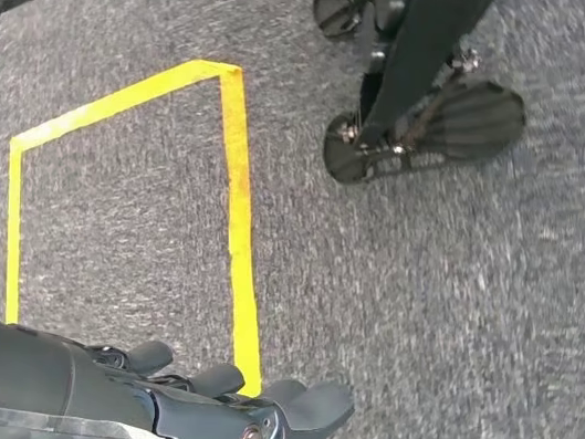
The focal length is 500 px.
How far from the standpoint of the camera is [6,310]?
1313 mm

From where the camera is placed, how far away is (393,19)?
16.64 inches

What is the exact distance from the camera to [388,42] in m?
0.46

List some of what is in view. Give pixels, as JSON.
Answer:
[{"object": "carpet", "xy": [480, 300]}]

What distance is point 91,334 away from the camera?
43.91 inches

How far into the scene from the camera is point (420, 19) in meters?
0.42
